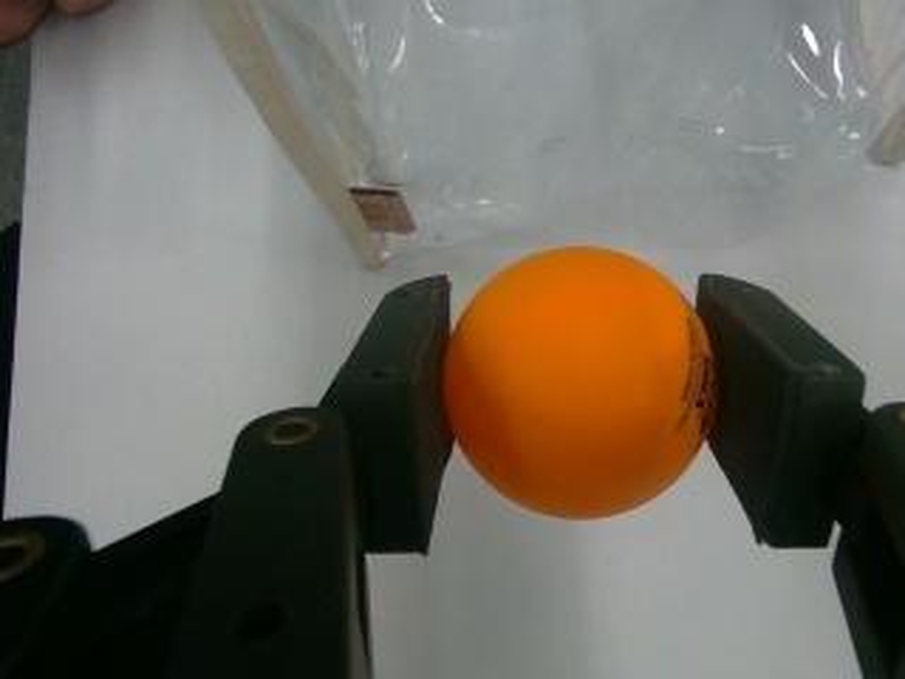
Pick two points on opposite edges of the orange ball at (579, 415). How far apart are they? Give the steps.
Actual size ~ 4.2 cm
Endpoints: (579, 247), (579, 516)
Size in the image = 516 - 247 = 269 px
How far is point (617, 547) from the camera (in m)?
0.233
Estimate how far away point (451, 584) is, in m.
0.235
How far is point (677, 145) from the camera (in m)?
0.265
